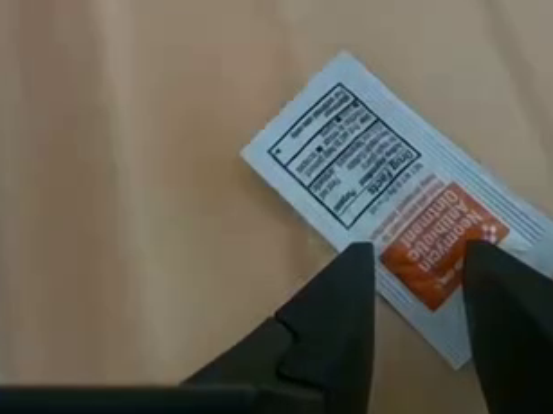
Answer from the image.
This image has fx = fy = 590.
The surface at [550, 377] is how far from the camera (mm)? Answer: 66 mm
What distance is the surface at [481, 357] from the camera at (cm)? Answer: 9.1 cm
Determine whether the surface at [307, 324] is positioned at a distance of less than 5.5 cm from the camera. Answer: nope
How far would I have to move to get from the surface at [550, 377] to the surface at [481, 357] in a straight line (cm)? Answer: 2.5 cm
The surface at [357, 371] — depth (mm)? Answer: 79 mm
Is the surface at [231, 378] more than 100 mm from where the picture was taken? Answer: nope
